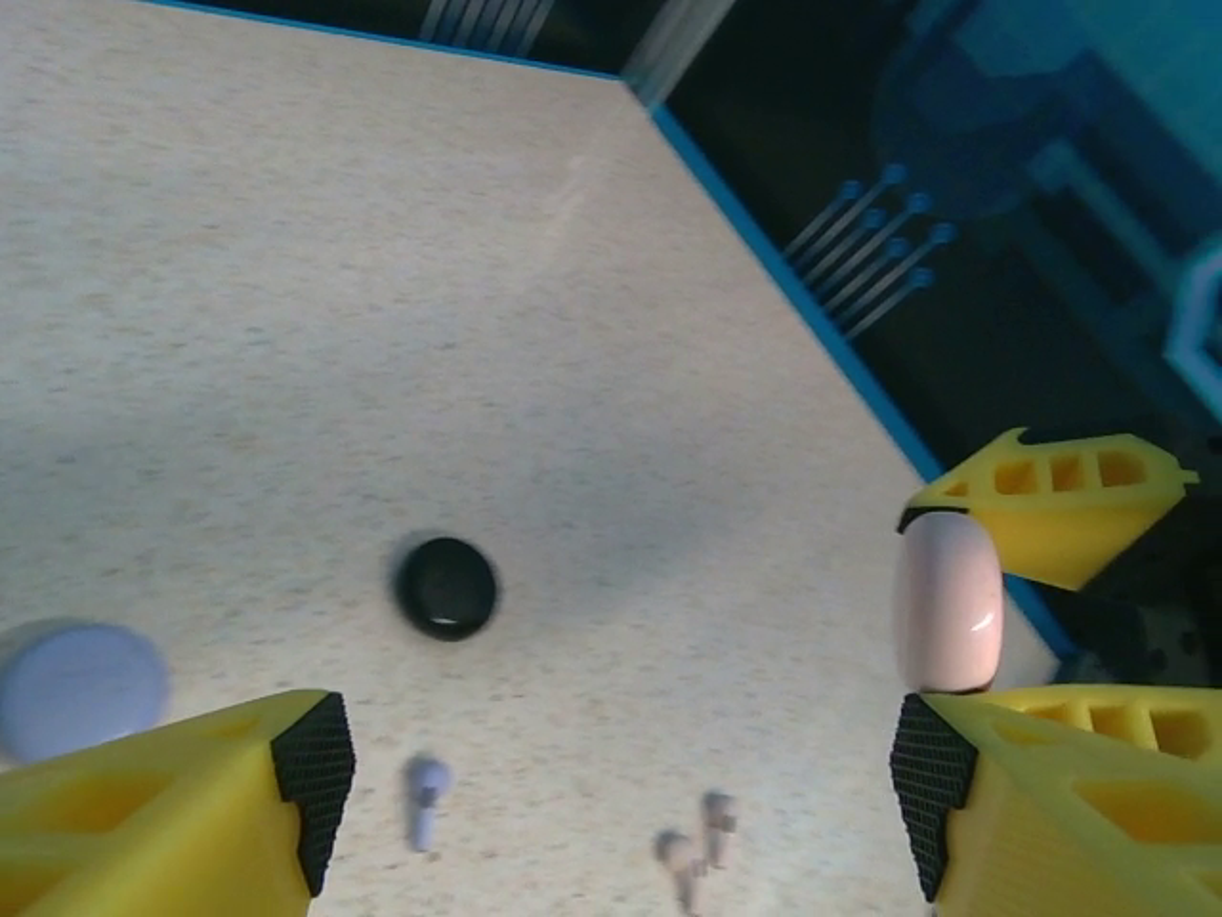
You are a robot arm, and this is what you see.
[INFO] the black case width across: 1.8 inches
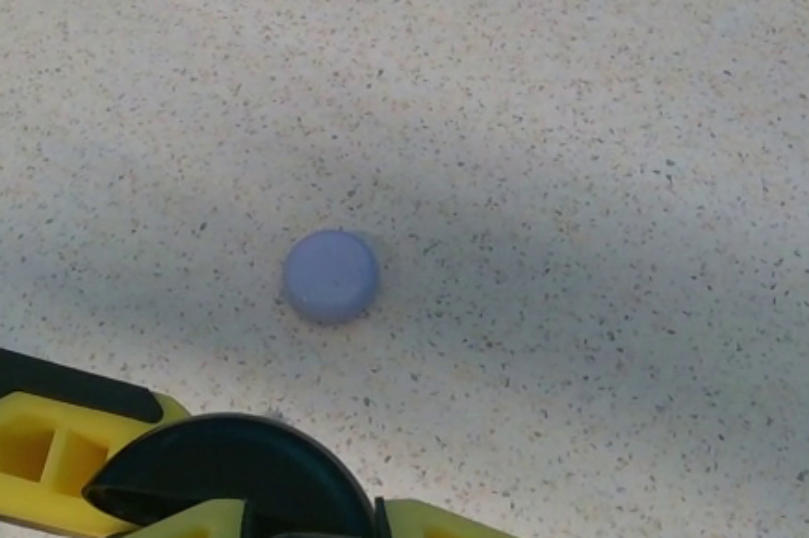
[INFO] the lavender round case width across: 1.9 inches
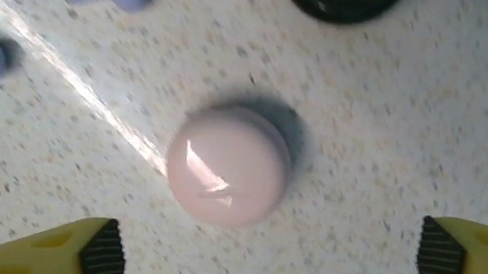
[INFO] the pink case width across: 1.9 inches
